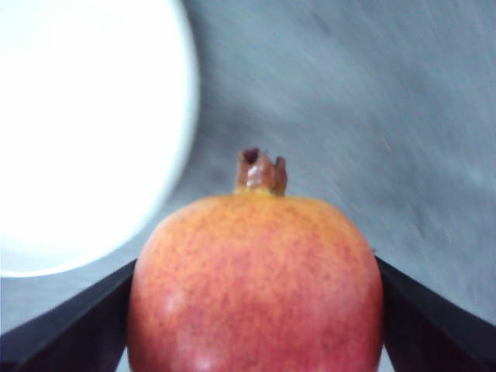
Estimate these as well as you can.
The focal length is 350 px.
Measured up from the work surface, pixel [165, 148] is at 0.015 m.
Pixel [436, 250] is 0.000 m above the work surface.
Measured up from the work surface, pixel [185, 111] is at 0.018 m.
